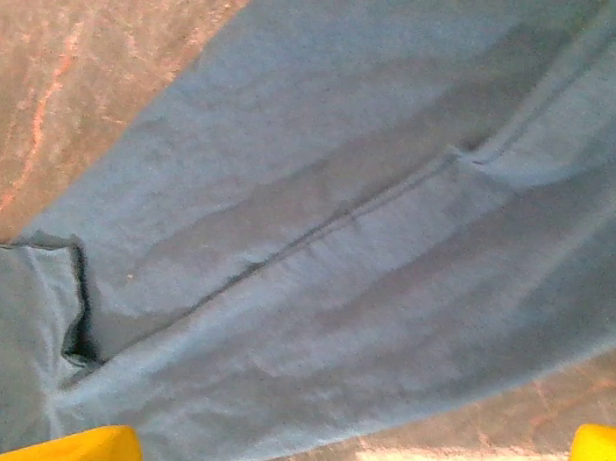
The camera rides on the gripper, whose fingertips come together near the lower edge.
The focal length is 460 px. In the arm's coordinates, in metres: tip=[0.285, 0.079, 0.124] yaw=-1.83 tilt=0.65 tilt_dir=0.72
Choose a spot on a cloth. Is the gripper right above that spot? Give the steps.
Cloth: at (390, 210)
Going straight down, the gripper lands at: (495, 337)
Error right in the image ≈ -0.047 m
Error up in the image ≈ 0.051 m
Image right, in the arm's axes = (cos(yaw), sin(yaw)) = (cos(-1.83), sin(-1.83)) = (-0.256, -0.967)
Image up, in the arm's axes = (-sin(yaw), cos(yaw)) = (0.967, -0.256)
Move = error right × image right + error up × image up = -0.047 × (-0.256, -0.967) + 0.051 × (0.967, -0.256) = (0.061, 0.032) m
New position = tip + move = (0.285, 0.079) + (0.061, 0.032) = (0.346, 0.111) m
Distance to move = √(0.061² + 0.032²) = 0.069 m
Lined up (within 0.02 m)? 0.069 ≥ 0.02, so no
